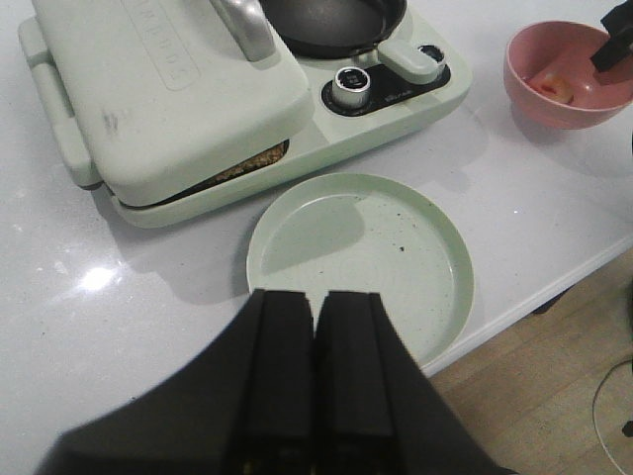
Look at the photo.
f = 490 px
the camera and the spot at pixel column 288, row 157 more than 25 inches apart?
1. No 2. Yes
1
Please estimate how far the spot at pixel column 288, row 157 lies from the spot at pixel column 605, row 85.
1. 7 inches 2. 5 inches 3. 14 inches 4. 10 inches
3
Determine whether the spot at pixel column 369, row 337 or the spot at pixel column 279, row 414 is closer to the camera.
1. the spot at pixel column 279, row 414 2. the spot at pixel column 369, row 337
1
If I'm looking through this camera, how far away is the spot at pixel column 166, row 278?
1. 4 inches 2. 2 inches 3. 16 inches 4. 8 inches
3
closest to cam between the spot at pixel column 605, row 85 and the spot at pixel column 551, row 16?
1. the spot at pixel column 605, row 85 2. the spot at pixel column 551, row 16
1
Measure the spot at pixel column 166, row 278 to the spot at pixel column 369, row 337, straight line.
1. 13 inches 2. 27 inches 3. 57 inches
1
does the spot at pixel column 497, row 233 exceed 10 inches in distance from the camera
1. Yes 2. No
1
